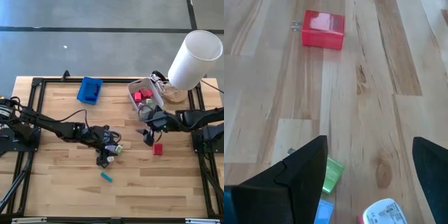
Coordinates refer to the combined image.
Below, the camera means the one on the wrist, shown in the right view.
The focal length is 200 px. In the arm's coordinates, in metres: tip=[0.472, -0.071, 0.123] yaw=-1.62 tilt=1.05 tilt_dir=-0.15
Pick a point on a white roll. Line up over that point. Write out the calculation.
White roll: pixel (384, 213)
Going straight down, the gripper lands at: (345, 201)
Offset right in the image ≈ 0.027 m
Offset up in the image ≈ -0.017 m
Image right, in the arm's axes = (cos(yaw), sin(yaw)) = (cos(-1.62), sin(-1.62)) = (-0.049, -0.999)
Image up, in the arm's axes = (-sin(yaw), cos(yaw)) = (0.999, -0.049)
Move = offset right · image right + offset up · image up = 0.027 · (-0.049, -0.999) + (-0.017) · (0.999, -0.049) = (-0.018, -0.026) m
Target = tip + move = (0.472, -0.071) + (-0.018, -0.026) = (0.454, -0.097) m
Distance to move = √((-0.018)² + (-0.026)²) = 0.032 m
Lined up to begin with (within 0.02 m)? 0.032 ≥ 0.02, so no
